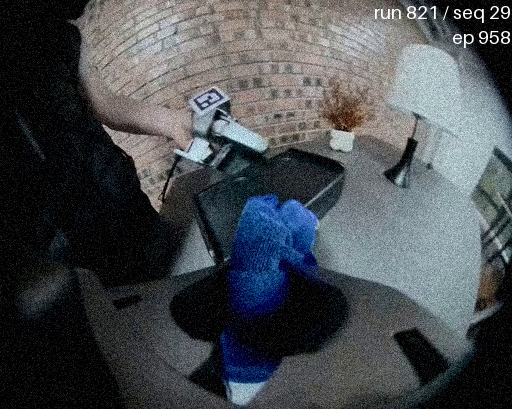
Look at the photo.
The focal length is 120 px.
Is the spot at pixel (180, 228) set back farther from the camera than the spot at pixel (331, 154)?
No.
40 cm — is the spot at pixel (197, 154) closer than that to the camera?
Yes.
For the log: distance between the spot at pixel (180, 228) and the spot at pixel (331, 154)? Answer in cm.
Approx. 54.5 cm.
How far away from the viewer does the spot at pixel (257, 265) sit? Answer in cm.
Approx. 7.4 cm.
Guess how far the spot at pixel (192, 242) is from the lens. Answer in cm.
Approx. 21.8 cm.
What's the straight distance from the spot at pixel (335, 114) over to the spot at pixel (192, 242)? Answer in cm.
Approx. 58.4 cm.
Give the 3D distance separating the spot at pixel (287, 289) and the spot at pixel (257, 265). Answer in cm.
Approx. 3.1 cm.
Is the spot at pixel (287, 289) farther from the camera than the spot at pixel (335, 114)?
No.
